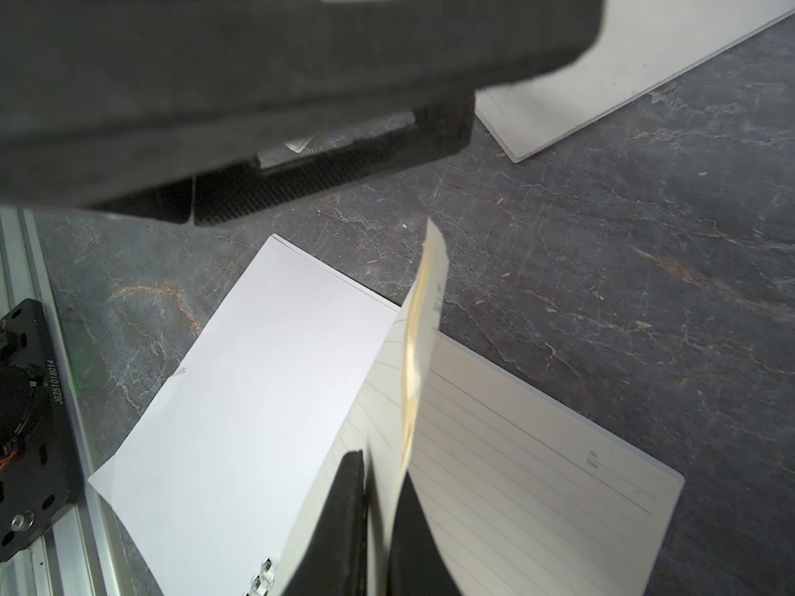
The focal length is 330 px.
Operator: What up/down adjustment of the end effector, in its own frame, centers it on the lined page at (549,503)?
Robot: Down 8.3 cm.
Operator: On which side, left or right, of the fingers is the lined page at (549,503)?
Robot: Right.
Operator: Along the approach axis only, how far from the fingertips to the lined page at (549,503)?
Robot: 4.7 cm.
